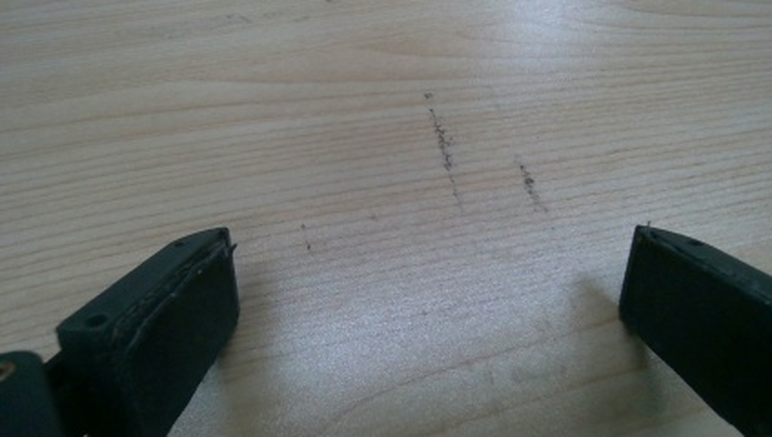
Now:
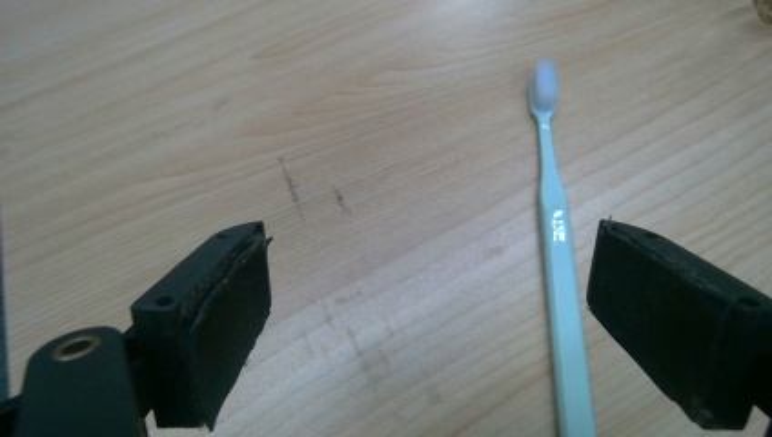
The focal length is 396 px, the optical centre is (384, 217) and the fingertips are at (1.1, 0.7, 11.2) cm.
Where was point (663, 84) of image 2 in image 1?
out of view
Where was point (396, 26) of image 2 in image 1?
out of view
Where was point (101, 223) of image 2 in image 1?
[111, 127]
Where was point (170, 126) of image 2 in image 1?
[256, 11]
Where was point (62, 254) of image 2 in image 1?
[35, 161]
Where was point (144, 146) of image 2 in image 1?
[210, 30]
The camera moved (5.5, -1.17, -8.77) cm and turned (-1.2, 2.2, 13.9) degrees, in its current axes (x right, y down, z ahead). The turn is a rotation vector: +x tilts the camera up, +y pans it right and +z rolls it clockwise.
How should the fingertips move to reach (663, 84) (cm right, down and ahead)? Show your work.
In image 1: out of view, so can't triangulate
Estimated depth ~ 21.2 cm
Right of the camera ~ 15.2 cm
Down from the camera ~ -7.2 cm
Offset = (right, down, depth) - fingertips = (15.2, -7.2, 21.2) - (1.1, 0.7, 11.2) = (14.1, -7.9, 10.0) cm
Would the fingertips close on that exact spot? no
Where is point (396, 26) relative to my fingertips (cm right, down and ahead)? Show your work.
In image 1: out of view, so can't triangulate
Estimated depth ~ 24.8 cm
Right of the camera = (x - centre x) * depth / focal length = (396 - 384) * 24.8 / 396 = 0.8 cm
Down from the camera = (y - centre y) * depth / focal length = (26 - 217) * 24.8 / 396 = -12.0 cm
Offset = (right, down, depth) - fingertips = (0.8, -12.0, 24.8) - (1.1, 0.7, 11.2) = (-0.3, -12.7, 13.6) cm
Would the fingertips close on that exact spot? no
